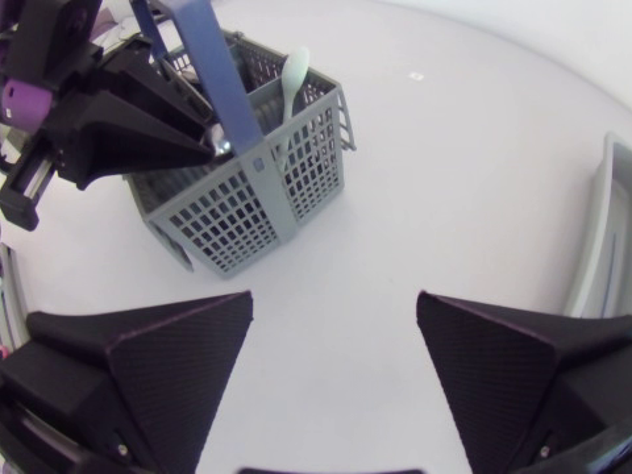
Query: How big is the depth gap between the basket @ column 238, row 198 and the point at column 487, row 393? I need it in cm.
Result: About 13.1 centimetres.
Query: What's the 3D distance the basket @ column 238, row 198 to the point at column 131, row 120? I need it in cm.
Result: Just about 8.7 centimetres.
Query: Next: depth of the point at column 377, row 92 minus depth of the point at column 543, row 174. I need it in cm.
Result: 8.7 centimetres more distance.
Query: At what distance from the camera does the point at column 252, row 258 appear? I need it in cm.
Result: About 25.3 centimetres from the camera.
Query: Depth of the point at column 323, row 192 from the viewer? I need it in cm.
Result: The camera is 25.7 centimetres from the point at column 323, row 192.
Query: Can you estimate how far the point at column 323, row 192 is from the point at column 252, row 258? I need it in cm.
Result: Close to 8.3 centimetres.
